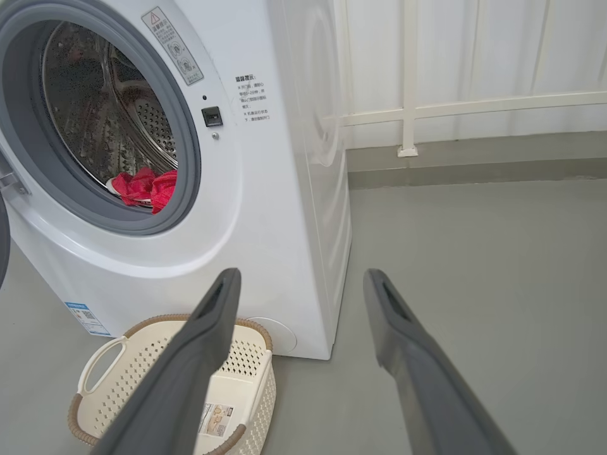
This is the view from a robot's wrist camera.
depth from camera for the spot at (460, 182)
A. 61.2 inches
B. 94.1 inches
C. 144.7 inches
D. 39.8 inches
D. 39.8 inches

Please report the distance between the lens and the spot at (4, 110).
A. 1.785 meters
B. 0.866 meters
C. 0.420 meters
C. 0.420 meters

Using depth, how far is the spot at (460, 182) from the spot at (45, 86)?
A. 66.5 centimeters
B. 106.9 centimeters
B. 106.9 centimeters

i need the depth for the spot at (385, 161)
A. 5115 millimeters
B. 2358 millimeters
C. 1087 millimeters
C. 1087 millimeters

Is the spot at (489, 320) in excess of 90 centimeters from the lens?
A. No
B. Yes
A. No

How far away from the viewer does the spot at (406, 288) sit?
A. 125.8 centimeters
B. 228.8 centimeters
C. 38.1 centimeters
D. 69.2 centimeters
D. 69.2 centimeters

